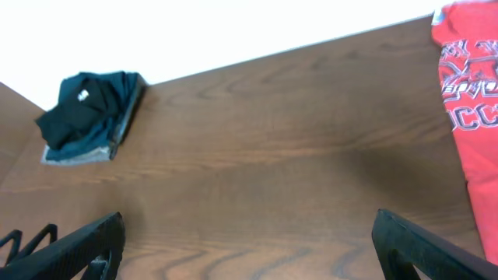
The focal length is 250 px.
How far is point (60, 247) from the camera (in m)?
0.068
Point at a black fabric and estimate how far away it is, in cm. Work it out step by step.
Position in the image: (66, 123)
Endpoints: (42, 134), (113, 89)
Size in pixels = sqrt((113 - 42)**2 + (134 - 89)**2) = 84 px
Real size ~ 24.1 cm
Distance from the camera = focal length * real size / size in pixels = 250 * 24.1 / 84 = 71.7 cm
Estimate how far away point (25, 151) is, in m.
0.905
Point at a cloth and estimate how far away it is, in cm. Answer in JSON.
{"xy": [465, 22], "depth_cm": 53.1}
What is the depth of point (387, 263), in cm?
8.5
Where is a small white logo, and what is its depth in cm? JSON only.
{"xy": [83, 94], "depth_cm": 71.9}
